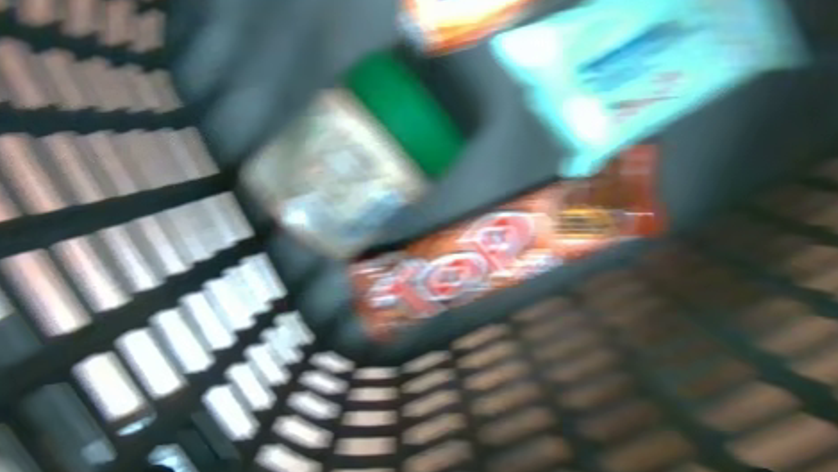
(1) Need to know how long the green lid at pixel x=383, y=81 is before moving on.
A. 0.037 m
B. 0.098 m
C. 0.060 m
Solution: C. 0.060 m
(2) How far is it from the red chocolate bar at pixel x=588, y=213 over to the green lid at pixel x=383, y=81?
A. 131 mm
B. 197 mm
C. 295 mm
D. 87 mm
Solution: A. 131 mm
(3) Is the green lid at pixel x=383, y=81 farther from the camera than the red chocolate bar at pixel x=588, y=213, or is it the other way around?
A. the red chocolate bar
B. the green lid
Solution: A. the red chocolate bar
